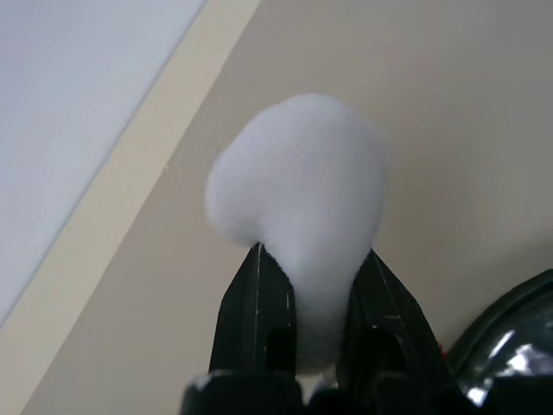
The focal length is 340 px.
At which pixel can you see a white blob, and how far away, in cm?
[297,174], 7.3 cm

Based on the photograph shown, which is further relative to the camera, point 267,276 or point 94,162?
point 94,162

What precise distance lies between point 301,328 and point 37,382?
0.427 metres

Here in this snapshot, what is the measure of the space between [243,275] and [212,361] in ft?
0.055

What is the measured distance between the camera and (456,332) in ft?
0.461

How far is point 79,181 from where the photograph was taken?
479mm

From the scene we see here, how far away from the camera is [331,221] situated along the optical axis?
68mm

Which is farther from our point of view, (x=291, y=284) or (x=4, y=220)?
(x=4, y=220)

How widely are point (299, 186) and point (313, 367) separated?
0.122 ft

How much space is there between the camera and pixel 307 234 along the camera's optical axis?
67mm

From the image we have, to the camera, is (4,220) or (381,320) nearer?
(381,320)

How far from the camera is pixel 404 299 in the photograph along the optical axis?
0.064 metres

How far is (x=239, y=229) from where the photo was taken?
0.226 feet

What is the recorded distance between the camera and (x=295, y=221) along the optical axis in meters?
0.069

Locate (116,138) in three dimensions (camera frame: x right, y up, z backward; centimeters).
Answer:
(-23.7, 10.5, -50.2)

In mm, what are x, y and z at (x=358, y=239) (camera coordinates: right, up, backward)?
(16, -6, -69)

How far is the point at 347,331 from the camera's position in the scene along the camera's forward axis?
0.066 metres

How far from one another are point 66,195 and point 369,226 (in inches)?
20.00
